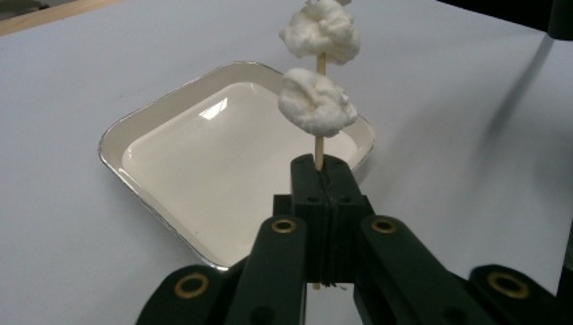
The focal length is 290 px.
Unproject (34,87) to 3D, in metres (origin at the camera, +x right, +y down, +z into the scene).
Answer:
(-0.218, -0.065, 0.253)

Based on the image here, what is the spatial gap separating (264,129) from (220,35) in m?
0.162

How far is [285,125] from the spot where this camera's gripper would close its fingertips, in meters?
0.128

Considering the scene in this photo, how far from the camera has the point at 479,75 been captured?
0.993ft

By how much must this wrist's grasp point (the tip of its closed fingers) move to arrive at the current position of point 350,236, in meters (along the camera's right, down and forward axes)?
(0.007, 0.013, -0.034)

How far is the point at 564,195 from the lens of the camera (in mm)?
205

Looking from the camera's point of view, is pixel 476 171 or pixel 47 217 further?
pixel 476 171

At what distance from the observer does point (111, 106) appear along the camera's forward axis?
24.2 centimetres

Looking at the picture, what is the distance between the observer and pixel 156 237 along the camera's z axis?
0.170m

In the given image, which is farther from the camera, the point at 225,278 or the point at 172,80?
the point at 172,80

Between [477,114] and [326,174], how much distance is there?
23.3 cm

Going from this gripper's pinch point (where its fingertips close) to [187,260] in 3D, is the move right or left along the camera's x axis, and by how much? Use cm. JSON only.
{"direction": "left", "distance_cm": 6.5}

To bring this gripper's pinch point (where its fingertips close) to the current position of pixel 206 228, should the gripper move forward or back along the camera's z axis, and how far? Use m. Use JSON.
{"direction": "forward", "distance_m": 0.061}

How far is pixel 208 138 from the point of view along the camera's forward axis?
0.221 meters

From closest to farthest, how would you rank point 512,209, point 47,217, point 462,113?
1. point 47,217
2. point 512,209
3. point 462,113

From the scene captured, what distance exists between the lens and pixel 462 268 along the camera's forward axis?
167mm

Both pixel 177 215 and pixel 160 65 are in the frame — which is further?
pixel 160 65

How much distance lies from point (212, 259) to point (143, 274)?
3.8cm

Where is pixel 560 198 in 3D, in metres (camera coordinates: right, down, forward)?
(0.193, 0.025, 0.203)

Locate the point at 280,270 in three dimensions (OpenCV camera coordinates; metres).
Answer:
(-0.001, 0.021, 0.058)

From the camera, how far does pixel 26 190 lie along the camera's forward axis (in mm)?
186

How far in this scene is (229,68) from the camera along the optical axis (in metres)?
0.258

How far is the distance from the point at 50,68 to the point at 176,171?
188 mm

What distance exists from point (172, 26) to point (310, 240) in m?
0.342

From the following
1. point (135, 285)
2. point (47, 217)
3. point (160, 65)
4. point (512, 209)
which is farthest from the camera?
point (160, 65)

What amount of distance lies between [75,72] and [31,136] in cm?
8.4

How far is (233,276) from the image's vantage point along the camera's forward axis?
0.210ft
